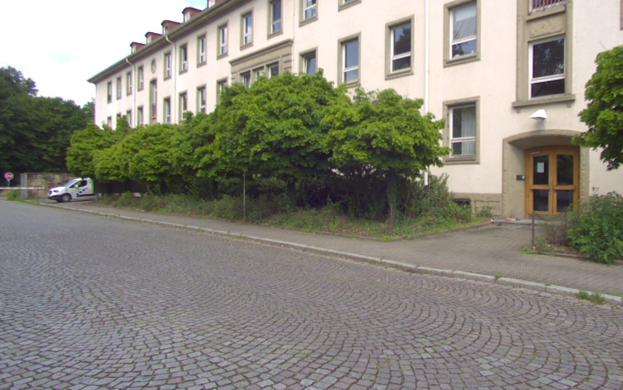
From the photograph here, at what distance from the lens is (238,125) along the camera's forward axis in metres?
15.2

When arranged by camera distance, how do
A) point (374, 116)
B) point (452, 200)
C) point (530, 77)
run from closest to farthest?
point (374, 116) < point (530, 77) < point (452, 200)

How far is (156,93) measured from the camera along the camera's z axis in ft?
125

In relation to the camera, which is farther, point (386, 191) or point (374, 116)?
point (386, 191)

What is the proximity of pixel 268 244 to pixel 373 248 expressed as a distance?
3240 mm

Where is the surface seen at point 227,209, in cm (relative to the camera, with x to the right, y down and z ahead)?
(-320, 54, 1840)

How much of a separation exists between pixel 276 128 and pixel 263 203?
621cm

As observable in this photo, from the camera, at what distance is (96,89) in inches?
2034

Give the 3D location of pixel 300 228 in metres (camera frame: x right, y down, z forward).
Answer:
(-0.31, 1.00, 14.45)

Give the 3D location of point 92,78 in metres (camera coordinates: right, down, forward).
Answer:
(-22.47, -11.77, 50.14)

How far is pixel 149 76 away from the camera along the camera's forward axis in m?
39.4

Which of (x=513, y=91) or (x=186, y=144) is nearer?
(x=513, y=91)

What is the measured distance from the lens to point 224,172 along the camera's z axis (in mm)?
19339

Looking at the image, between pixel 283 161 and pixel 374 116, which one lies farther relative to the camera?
pixel 283 161

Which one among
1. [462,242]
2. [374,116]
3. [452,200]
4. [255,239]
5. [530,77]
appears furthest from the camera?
[452,200]

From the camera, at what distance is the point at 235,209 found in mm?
17662

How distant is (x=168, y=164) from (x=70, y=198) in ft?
56.8

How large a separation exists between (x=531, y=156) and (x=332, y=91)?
7076 mm

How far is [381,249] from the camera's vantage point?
1051 centimetres

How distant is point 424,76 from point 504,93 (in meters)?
3.46

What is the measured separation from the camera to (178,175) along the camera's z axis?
82.2 feet

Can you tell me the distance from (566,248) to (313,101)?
28.9 feet

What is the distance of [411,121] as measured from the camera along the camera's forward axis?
39.1 ft
